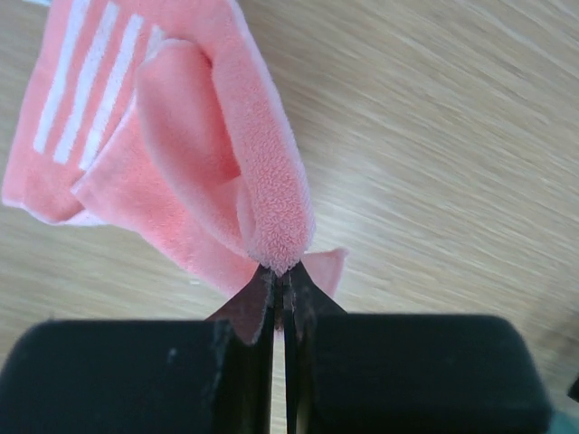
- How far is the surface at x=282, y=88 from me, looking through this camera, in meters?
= 0.285
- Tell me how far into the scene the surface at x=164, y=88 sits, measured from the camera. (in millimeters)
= 230
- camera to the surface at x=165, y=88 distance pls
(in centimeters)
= 23.0
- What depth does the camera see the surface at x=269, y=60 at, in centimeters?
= 27.7
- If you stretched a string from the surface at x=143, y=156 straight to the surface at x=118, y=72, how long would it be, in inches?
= 2.3
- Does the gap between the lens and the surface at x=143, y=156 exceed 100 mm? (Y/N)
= Y
